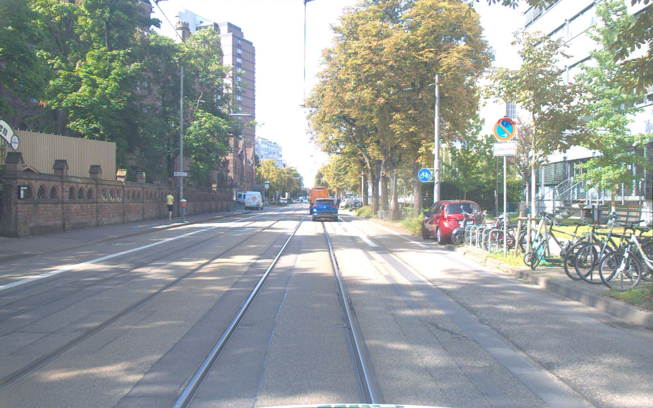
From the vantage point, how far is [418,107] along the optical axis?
26.5 meters

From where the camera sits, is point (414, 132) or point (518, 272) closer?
point (518, 272)

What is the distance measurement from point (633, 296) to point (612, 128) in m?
17.8

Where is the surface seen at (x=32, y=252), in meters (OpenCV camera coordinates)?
(-8.54, 1.40, 15.66)

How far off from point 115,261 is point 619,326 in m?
11.0

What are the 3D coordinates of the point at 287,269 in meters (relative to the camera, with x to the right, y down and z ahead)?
(-0.95, 1.41, 11.90)

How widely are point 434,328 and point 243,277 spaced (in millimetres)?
4987

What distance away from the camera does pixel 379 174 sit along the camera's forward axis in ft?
162

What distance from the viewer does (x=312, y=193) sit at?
54.0 metres

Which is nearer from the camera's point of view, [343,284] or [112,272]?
[343,284]

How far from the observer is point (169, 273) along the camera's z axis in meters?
11.2

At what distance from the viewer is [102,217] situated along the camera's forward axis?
88.7ft

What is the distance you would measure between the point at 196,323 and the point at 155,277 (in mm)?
4116

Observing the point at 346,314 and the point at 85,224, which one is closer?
the point at 346,314

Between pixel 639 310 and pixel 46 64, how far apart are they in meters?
24.3

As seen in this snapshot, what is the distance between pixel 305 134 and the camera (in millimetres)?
58932

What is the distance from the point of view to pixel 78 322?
679 centimetres

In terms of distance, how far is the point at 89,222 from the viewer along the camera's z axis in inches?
1005

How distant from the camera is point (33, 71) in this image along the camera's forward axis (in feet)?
76.3

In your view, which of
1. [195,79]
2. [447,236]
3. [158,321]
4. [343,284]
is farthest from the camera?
[195,79]

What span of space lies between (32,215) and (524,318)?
19.1 metres

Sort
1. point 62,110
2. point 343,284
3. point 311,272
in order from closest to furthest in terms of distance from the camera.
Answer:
point 343,284
point 311,272
point 62,110

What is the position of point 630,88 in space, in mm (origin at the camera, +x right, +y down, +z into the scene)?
(5159, -1841, 9481)
